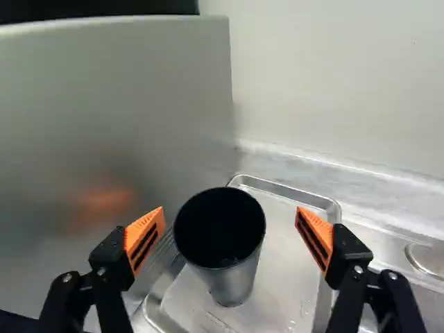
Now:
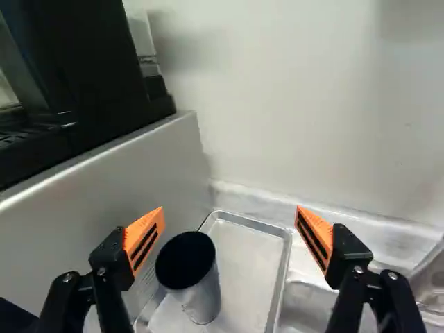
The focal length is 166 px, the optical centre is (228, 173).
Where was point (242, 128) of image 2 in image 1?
[289, 56]
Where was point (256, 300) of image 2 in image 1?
[297, 282]
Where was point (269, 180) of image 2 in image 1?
[315, 135]
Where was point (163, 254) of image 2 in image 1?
[183, 214]
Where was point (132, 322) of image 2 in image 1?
[142, 299]
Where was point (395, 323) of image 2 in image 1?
on the gripper
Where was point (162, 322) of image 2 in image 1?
[179, 299]
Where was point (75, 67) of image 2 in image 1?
out of view
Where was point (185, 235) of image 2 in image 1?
[214, 191]
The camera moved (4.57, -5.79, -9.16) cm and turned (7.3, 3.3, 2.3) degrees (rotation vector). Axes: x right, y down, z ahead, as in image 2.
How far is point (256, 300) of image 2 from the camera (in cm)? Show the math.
In image 1: (297, 282)
Lens distortion: small
With the camera's turn undone = (297, 282) rotated by (-7.3, -3.3, -2.3) degrees = (297, 309)
Parallax in x = 297 - 256 = 41 px
Pixels from centre = 297 - 228 = 69 px
Depth = (focal length * move right - pixels from centre * move ahead) / parallax = (166 * 4.57 - 69 * (-9.16)) / 41 = (758.62 - (-632.04)) / 41 = 1390.66 / 41 = 33.9 cm
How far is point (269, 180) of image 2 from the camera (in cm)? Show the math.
In image 1: (315, 135)
Lens distortion: small
With the camera's turn undone = (315, 135) rotated by (-7.3, -3.3, -2.3) degrees = (300, 154)
Parallax in x = 300 - 269 = 31 px
Pixels from centre = 300 - 228 = 72 px
Depth = (focal length * move right - pixels from centre * move ahead) / parallax = (166 * 4.57 - 72 * (-9.16)) / 31 = (758.62 - (-659.52)) / 31 = 1418.14 / 31 = 45.7 cm
